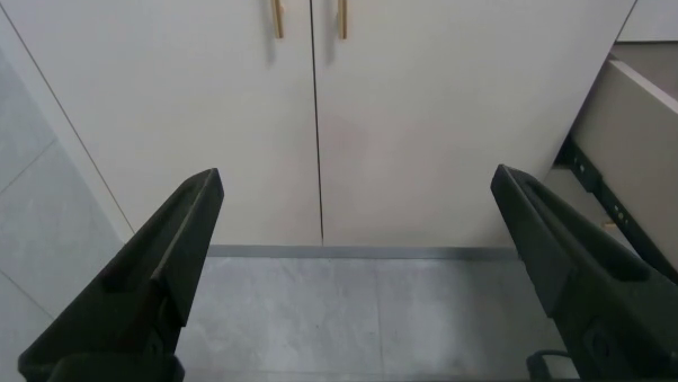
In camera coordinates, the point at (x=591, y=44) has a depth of 51 centimeters.
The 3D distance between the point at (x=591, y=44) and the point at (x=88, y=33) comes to 70 centimeters.
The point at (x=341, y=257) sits 95 centimeters from the camera.
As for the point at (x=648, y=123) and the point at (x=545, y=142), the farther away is the point at (x=545, y=142).
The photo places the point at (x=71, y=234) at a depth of 64 centimeters.
